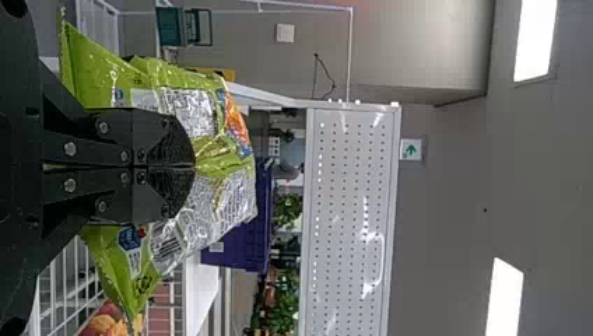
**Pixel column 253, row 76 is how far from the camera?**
Approx. 2.24m

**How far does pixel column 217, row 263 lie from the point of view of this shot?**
Approx. 1.49m

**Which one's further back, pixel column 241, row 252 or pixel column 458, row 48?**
Pixel column 458, row 48

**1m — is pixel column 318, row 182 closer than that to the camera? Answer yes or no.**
Yes

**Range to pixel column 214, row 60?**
Approx. 2.23m

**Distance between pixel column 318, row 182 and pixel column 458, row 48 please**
Approx. 2.15m

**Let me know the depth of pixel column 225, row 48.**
Approx. 2.21m

